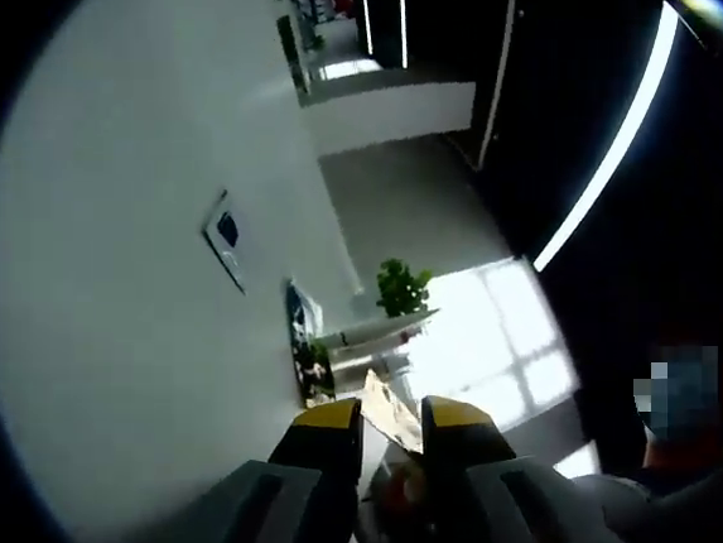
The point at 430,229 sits 2.86 m from the camera.
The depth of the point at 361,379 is 0.36 m.
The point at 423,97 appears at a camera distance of 2.37 m.
